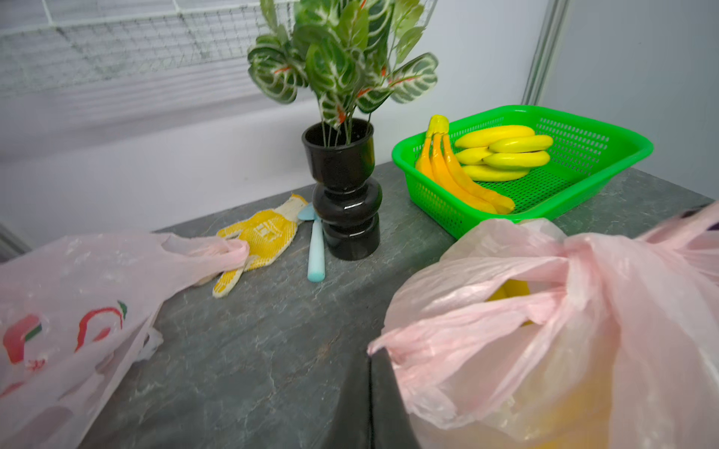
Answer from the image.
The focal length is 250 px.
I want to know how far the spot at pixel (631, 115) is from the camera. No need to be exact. 55 cm
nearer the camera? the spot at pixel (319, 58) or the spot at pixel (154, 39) the spot at pixel (319, 58)
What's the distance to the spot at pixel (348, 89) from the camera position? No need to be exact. 25 cm
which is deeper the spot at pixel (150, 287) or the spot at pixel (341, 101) the spot at pixel (150, 287)
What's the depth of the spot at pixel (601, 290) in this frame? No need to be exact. 11 cm
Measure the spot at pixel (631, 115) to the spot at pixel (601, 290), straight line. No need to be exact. 70 cm
